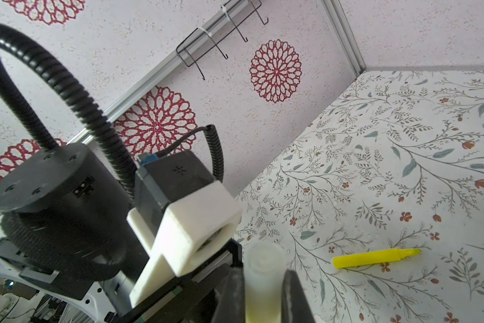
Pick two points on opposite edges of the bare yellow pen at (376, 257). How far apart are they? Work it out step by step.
Physical size ≈ 11.9 cm
Edges: (333, 263), (420, 251)
Size in pixels = √((420 − 333)² + (263 − 251)²) = 88 px
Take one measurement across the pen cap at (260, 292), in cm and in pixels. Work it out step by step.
Physical size ≈ 1.2 cm
Edges: (245, 292), (281, 292)
Size in pixels = 281 − 245 = 36 px
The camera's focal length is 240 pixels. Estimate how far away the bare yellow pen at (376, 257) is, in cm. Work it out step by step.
Distance from the camera = focal length × physical size / size in pixels = 240 × 11.9 / 88 = 32.5 cm
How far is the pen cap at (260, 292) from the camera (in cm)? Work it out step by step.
Distance from the camera = focal length × physical size / size in pixels = 240 × 1.2 / 36 = 8.0 cm
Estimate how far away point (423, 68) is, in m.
0.603
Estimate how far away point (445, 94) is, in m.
0.482
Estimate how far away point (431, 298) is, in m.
0.280
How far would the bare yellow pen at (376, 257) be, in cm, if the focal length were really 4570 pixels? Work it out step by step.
Distance from the camera = focal length × physical size / size in pixels = 4570 × 11.9 / 88 = 618.0 cm
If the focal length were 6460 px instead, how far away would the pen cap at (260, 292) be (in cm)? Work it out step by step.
Distance from the camera = focal length × physical size / size in pixels = 6460 × 1.2 / 36 = 215.3 cm
